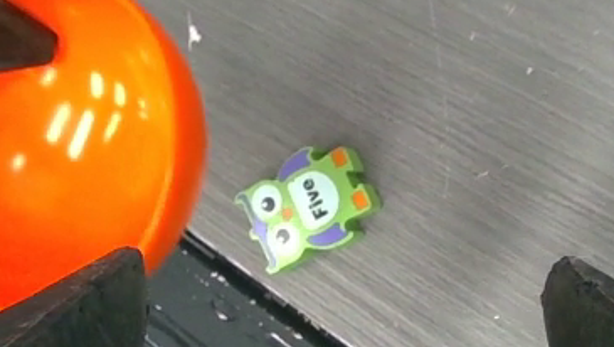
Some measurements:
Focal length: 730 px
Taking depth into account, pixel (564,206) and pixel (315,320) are 6in apart.
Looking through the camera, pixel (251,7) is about 17in away.
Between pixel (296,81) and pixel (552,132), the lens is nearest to pixel (552,132).
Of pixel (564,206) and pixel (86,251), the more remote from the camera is pixel (564,206).
